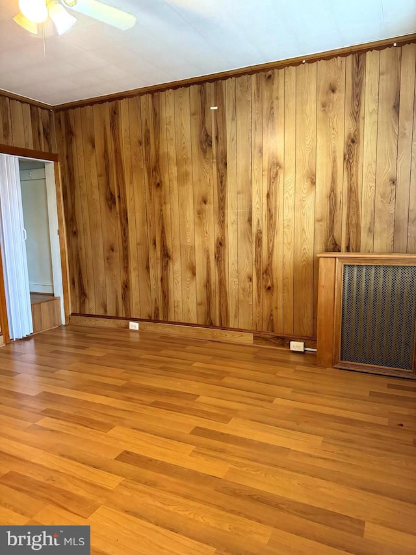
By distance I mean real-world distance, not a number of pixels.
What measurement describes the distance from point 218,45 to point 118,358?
9.13 feet

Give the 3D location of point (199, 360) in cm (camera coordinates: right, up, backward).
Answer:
(-7, -75, -350)

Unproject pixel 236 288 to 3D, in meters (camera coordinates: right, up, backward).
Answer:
(0.29, -0.11, -3.92)

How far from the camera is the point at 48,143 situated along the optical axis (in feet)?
15.1

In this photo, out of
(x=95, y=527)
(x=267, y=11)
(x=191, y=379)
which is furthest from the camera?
(x=191, y=379)

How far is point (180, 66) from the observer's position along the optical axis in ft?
11.4

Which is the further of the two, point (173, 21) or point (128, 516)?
point (173, 21)

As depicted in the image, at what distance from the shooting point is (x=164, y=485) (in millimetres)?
1856

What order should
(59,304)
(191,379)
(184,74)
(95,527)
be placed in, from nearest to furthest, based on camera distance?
(95,527) < (191,379) < (184,74) < (59,304)

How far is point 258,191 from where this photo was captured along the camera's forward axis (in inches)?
145

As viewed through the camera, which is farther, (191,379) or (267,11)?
(191,379)

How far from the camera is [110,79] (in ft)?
12.2

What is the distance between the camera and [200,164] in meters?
3.91

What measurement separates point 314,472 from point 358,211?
2.21 m

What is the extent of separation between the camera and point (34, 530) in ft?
5.23

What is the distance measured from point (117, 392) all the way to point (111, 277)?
1955 millimetres

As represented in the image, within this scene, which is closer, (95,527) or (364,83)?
(95,527)

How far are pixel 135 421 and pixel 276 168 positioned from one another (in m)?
2.47

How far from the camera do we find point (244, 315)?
3.92 metres

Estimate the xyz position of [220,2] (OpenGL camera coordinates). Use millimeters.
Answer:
(79, 1719, -2443)

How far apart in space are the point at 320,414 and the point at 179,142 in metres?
2.88

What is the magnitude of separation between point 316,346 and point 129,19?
9.66ft

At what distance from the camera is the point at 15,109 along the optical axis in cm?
418
